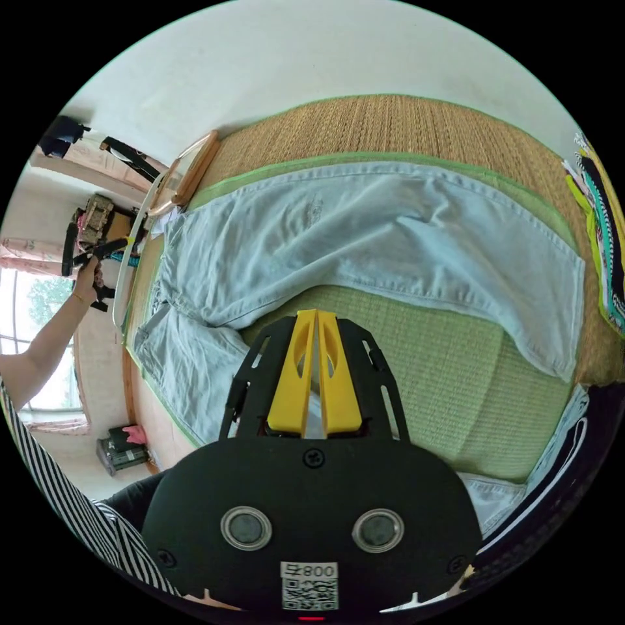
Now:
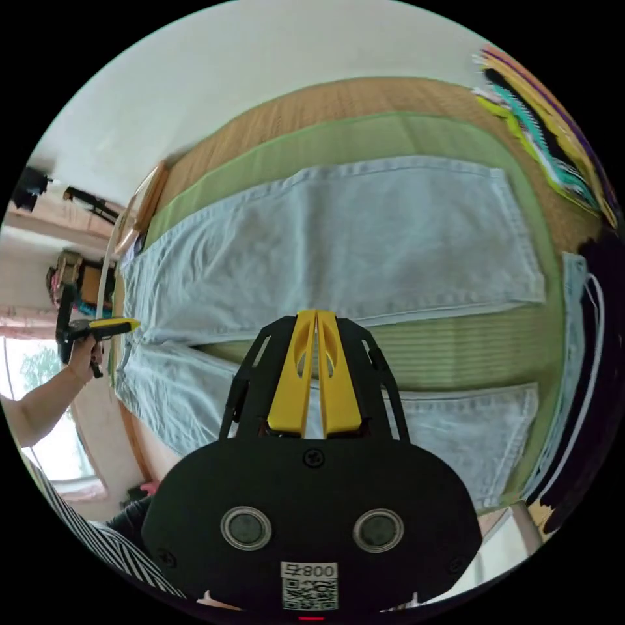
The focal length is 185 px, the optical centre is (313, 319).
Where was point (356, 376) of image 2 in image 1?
on the gripper
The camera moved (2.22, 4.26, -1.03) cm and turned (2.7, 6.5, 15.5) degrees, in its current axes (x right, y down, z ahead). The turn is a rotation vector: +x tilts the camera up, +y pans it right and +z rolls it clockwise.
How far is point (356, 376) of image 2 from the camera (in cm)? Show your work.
In image 1: it moves with the camera, so can't triangulate
Estimated depth: about 7.7 cm
